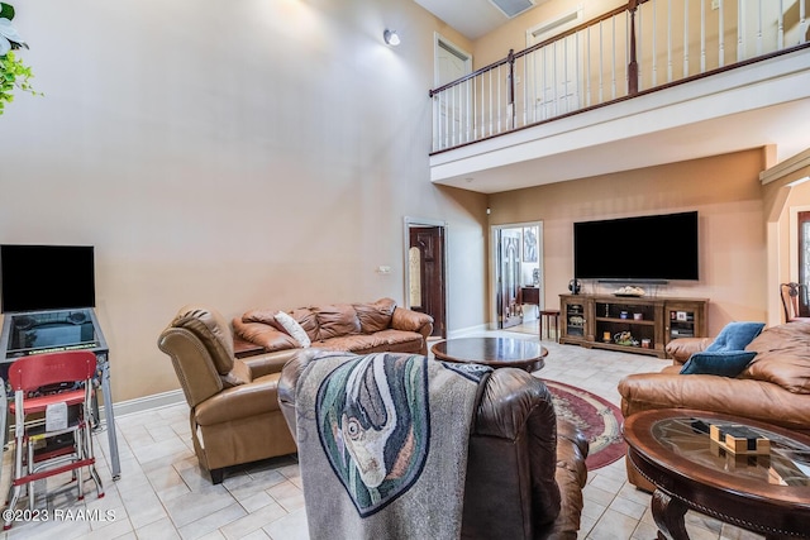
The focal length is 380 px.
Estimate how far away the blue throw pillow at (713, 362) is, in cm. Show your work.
Edge pixels: (683, 364), (750, 364)
Physical size ≈ 34.9 cm
Size in the image = 750 − 683 = 67 px
Depth = focal length × physical size / size in the image = 380 × 34.9 / 67 = 197.9 cm
